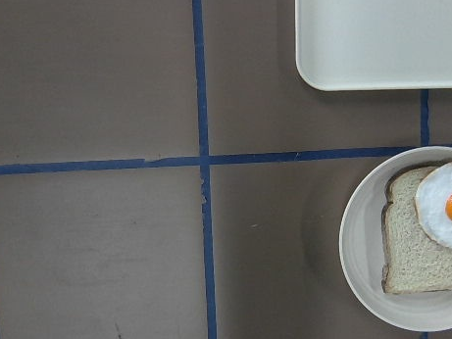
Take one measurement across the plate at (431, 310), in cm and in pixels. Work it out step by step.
Actual size ≈ 19.8 cm
Edges: (431, 147), (431, 330)
Size in pixels = 330 − 147 = 183 px
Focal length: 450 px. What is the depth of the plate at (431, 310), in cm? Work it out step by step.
Depth = focal length × actual size ÷ size in pixels = 450 × 19.8 ÷ 183 = 48.7 cm
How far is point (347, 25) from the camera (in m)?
0.479
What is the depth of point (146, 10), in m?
0.473
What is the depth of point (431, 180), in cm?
47.5
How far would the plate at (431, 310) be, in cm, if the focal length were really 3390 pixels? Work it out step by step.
Depth = focal length × actual size ÷ size in pixels = 3390 × 19.8 ÷ 183 = 366.8 cm
